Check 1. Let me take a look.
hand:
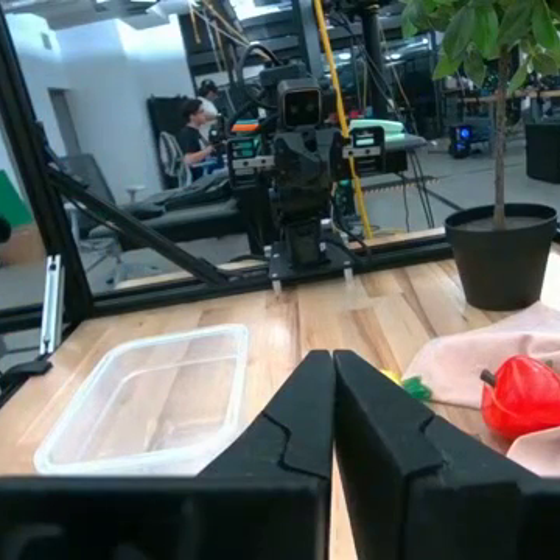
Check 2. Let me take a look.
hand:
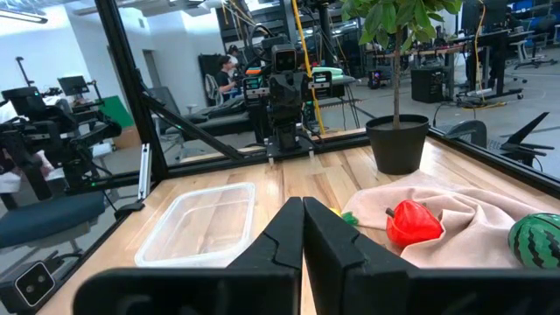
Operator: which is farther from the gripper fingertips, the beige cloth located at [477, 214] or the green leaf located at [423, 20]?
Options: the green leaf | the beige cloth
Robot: the green leaf
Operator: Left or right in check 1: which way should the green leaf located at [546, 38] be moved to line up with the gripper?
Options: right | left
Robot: left
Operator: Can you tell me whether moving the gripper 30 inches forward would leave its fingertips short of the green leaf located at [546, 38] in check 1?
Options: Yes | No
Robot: No
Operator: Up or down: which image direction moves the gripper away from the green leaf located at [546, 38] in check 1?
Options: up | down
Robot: down
